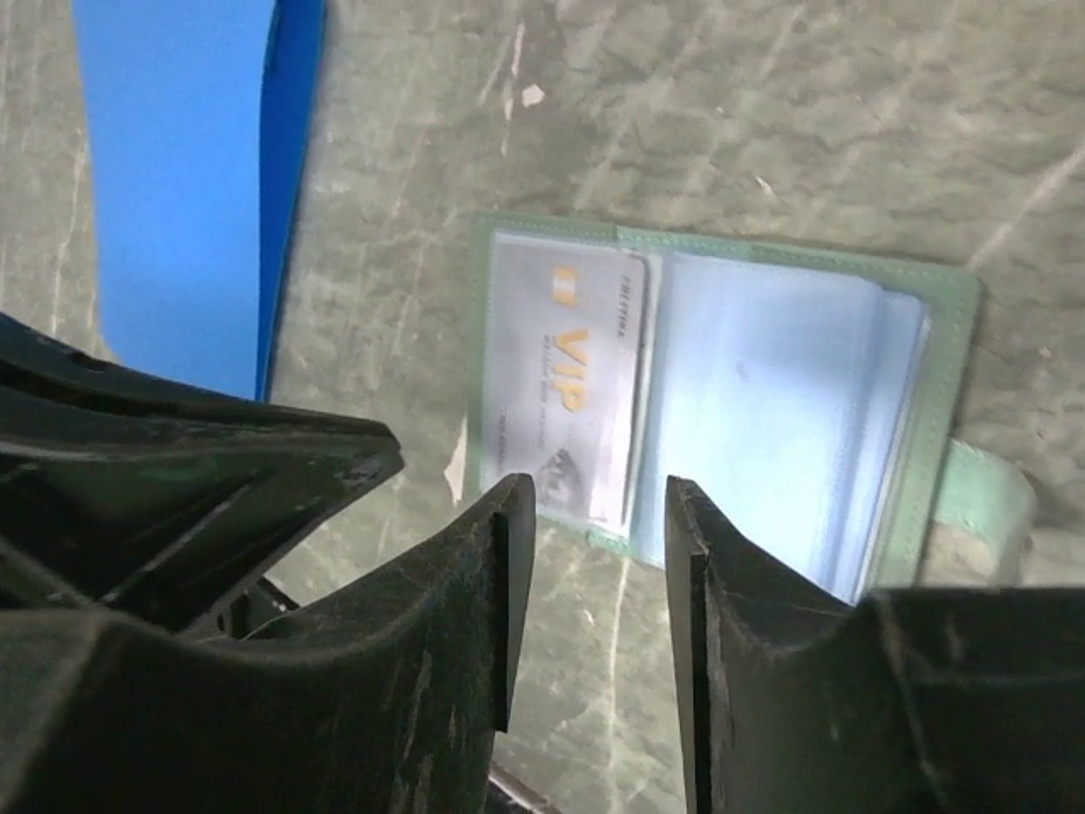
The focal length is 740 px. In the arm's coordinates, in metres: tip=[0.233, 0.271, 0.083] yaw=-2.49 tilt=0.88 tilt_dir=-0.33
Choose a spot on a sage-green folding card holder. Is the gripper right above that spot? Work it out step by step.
Sage-green folding card holder: pixel (741, 365)
Where the gripper would land: (740, 435)
Error right in the picture ≈ 0.001 m
Error up in the picture ≈ 0.019 m
Picture right, in the arm's axes = (cos(yaw), sin(yaw)) = (cos(-2.49), sin(-2.49)) = (-0.795, -0.606)
Picture up, in the arm's axes = (-sin(yaw), cos(yaw)) = (0.606, -0.795)
Move = error right × picture right + error up × picture up = 0.001 × (-0.795, -0.606) + 0.019 × (0.606, -0.795) = (0.011, -0.016) m
Target = tip + move = (0.233, 0.271) + (0.011, -0.016) = (0.244, 0.255) m
Length of the move = √(0.011² + (-0.016)²) = 0.019 m
Lined up (within 0.02 m)? 0.019 < 0.02, so yes
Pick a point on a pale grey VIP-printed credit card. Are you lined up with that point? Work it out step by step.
Pale grey VIP-printed credit card: pixel (567, 287)
Where the gripper would land: (740, 435)
Error right in the picture ≈ -0.059 m
Error up in the picture ≈ 0.040 m
Picture right, in the arm's axes = (cos(yaw), sin(yaw)) = (cos(-2.49), sin(-2.49)) = (-0.795, -0.606)
Picture up, in the arm's axes = (-sin(yaw), cos(yaw)) = (0.606, -0.795)
Move = error right × picture right + error up × picture up = -0.059 × (-0.795, -0.606) + 0.040 × (0.606, -0.795) = (0.071, 0.004) m
Target = tip + move = (0.233, 0.271) + (0.071, 0.004) = (0.304, 0.275) m
Length of the move = √(0.071² + 0.004²) = 0.071 m
Lined up (within 0.02 m)? 0.071 ≥ 0.02, so no
